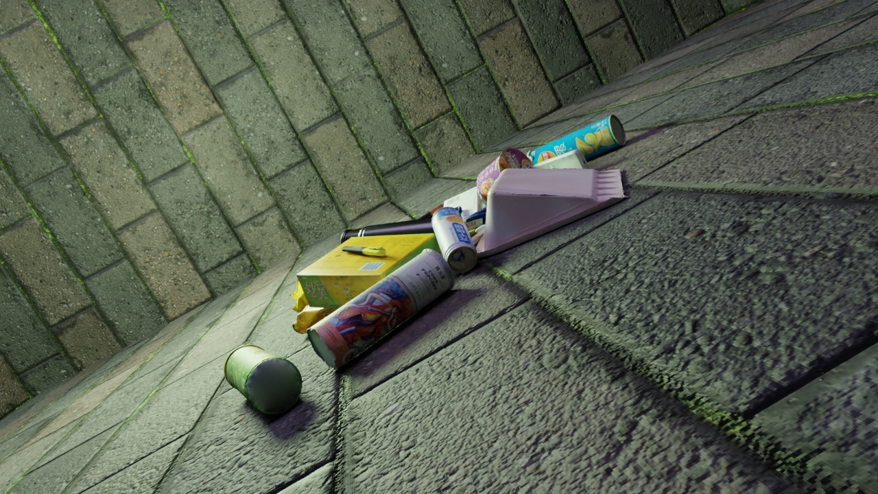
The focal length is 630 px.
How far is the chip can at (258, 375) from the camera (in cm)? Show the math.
Opposite edges: (234, 349), (293, 406)
Actual size across the line of sight ≈ 11.3 cm
Size in pixels = √((293 − 234)² + (406 − 349)²) = 82 px
Depth = focal length × actual size ÷ size in pixels = 630 × 11.3 ÷ 82 = 86.8 cm
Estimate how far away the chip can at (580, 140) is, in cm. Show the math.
Opposite edges: (532, 162), (621, 123)
Actual size across the line of sight ≈ 21.3 cm
Size in pixels = √((621 − 532)² + (162 − 123)²) = 97 px
Depth = focal length × actual size ÷ size in pixels = 630 × 21.3 ÷ 97 = 138.3 cm
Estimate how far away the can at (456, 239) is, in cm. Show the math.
Opposite edges: (440, 207), (467, 272)
Actual size across the line of sight ≈ 11.5 cm
Size in pixels = √((467 − 440)² + (272 − 207)²) = 70 px
Depth = focal length × actual size ÷ size in pixels = 630 × 11.5 ÷ 70 = 103.5 cm
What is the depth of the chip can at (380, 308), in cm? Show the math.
Opposite edges: (316, 353), (448, 264)
Actual size across the line of sight ≈ 22.4 cm
Size in pixels = √((448 − 316)² + (353 − 264)²) = 159 px
Depth = focal length × actual size ÷ size in pixels = 630 × 22.4 ÷ 159 = 88.8 cm
